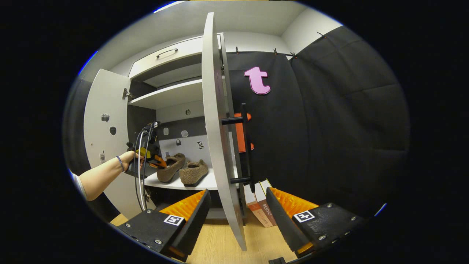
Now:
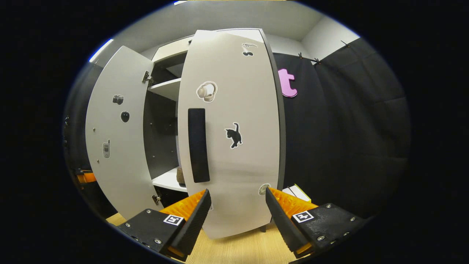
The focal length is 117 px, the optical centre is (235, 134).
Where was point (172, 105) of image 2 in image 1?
[152, 115]
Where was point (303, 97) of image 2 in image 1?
[277, 93]
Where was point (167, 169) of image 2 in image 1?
[155, 171]
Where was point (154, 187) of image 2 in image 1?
[144, 186]
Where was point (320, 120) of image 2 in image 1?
[296, 114]
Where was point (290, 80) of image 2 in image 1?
[262, 77]
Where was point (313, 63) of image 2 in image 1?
[288, 57]
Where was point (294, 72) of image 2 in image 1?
[267, 68]
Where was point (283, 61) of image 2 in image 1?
[256, 59]
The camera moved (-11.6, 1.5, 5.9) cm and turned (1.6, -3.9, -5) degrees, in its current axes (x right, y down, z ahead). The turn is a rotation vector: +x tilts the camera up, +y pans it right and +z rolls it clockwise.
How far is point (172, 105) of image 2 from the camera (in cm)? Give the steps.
Match in image 1: (152, 115)
Lens distortion: too large to triangulate
Estimated depth: about 60.8 cm
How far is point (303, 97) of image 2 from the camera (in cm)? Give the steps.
Match in image 1: (277, 93)
Lens distortion: too large to triangulate
Estimated depth: about 74.4 cm
